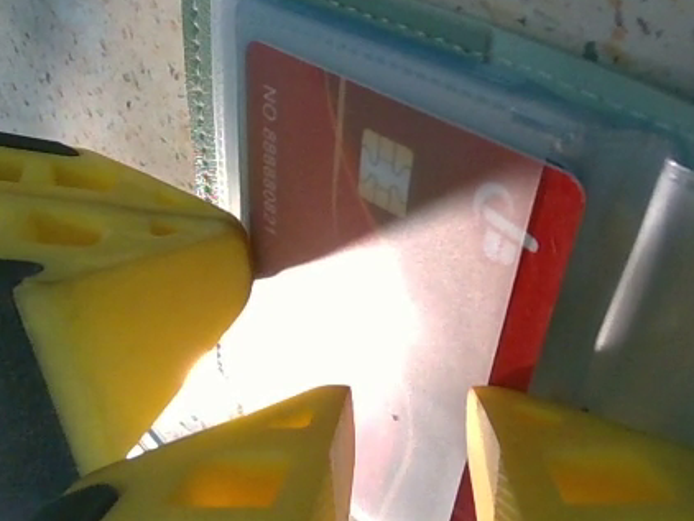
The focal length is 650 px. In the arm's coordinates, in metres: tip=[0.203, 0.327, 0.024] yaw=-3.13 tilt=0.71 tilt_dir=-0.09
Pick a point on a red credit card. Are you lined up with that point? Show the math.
Red credit card: at (413, 239)
Spot straight below the gripper: (440, 394)
Offset right in the picture ≈ -0.004 m
Offset up in the picture ≈ 0.025 m
Picture right, in the arm's axes = (cos(yaw), sin(yaw)) = (cos(-3.13), sin(-3.13)) = (-1.000, -0.012)
Picture up, in the arm's axes = (-sin(yaw), cos(yaw)) = (0.012, -1.000)
Move = offset right * picture right + offset up * picture up = -0.004 * (-1.000, -0.012) + 0.025 * (0.012, -1.000) = (0.004, -0.025) m
New position = tip + move = (0.203, 0.327) + (0.004, -0.025) = (0.207, 0.302) m
Distance to move = sqrt(0.004^2 + (-0.025)^2) = 0.025 m
Lined up (within 0.02 m)? 0.025 >= 0.02, so no
